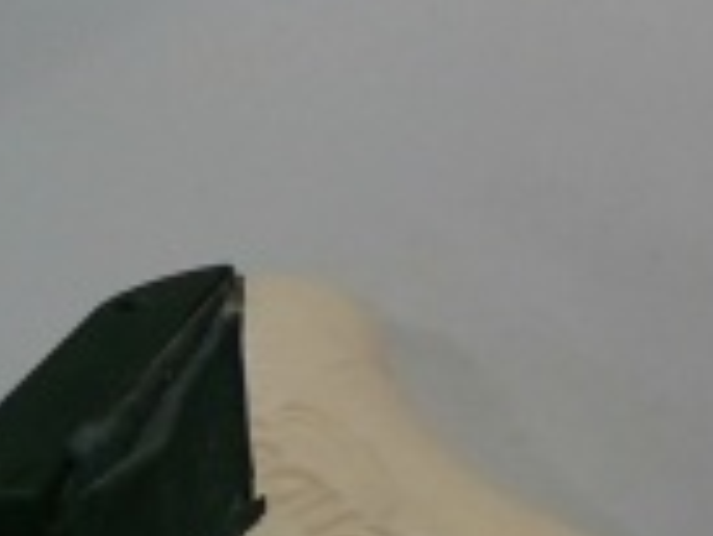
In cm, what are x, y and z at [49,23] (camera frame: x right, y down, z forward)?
(-7.1, -5.8, 28.5)

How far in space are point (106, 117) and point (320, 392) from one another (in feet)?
0.40

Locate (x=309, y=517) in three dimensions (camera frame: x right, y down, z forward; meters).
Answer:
(-0.005, 0.030, 0.138)

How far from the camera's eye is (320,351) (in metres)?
0.16

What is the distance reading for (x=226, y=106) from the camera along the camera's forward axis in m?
0.25

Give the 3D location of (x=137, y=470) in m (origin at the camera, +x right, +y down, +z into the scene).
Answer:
(-0.014, 0.013, 0.077)

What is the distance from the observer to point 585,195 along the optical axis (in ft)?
0.69

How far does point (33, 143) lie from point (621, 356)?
13.8 cm

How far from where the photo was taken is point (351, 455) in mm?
144

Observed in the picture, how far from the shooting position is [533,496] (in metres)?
0.17

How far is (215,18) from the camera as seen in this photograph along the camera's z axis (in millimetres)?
273

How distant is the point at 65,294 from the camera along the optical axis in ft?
0.73

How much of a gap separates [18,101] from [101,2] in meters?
0.04

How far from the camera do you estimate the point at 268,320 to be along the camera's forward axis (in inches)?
6.56

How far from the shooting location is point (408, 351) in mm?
195

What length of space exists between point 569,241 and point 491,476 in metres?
0.05

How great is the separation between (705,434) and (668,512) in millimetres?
15

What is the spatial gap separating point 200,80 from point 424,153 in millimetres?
59
